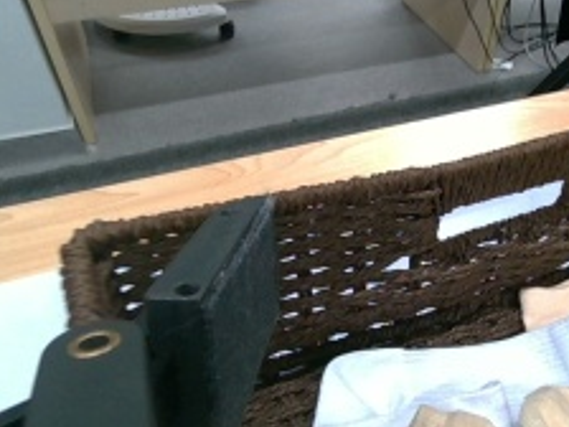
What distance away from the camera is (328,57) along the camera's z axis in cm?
179.4

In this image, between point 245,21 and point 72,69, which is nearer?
point 72,69

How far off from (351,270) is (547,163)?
108 millimetres

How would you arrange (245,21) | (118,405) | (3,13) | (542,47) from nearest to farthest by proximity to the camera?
1. (118,405)
2. (3,13)
3. (542,47)
4. (245,21)

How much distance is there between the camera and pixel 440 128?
47.0 centimetres

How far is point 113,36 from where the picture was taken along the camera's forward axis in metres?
1.95

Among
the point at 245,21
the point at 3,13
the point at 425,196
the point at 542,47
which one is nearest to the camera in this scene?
the point at 425,196

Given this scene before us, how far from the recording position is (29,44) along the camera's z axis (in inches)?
51.11

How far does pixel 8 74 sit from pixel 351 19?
1.15 m

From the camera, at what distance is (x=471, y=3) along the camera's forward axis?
1.55m

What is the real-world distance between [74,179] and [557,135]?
1331 millimetres

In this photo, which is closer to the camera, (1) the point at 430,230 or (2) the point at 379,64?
(1) the point at 430,230

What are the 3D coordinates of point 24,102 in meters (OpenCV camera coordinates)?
(-0.594, -0.258, 1.385)

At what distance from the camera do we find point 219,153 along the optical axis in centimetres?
145.1

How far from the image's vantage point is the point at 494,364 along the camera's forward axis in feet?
0.89

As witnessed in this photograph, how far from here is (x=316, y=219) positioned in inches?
9.27

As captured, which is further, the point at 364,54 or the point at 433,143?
the point at 364,54

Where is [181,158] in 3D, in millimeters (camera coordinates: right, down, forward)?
(-252, -139, 1453)

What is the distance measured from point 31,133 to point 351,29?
1081 millimetres

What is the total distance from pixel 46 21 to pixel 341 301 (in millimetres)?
1241

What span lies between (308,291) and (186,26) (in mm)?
1713

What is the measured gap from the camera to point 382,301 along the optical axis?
0.27 m

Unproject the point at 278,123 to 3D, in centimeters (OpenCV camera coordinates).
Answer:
(-1.2, -24.9, 154.2)
